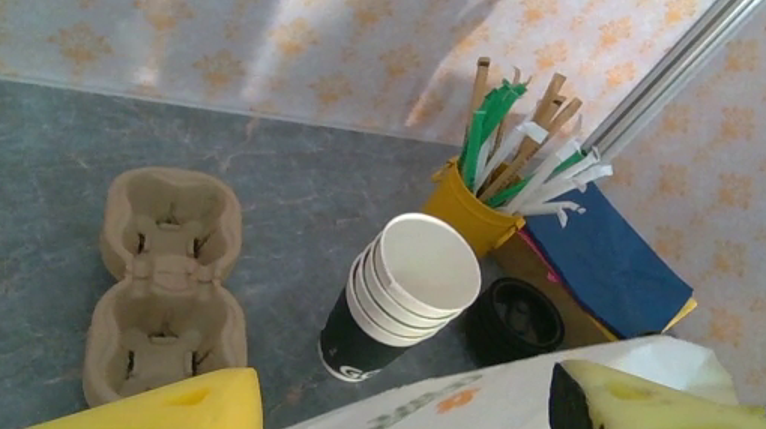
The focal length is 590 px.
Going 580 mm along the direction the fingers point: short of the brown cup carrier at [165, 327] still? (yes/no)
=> No
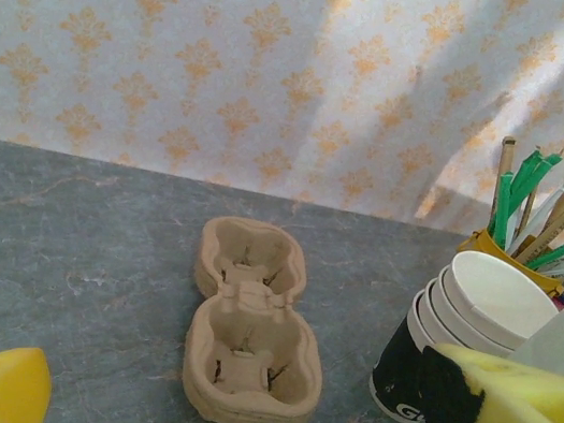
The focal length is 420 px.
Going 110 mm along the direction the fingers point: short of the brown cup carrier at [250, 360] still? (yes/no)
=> Yes
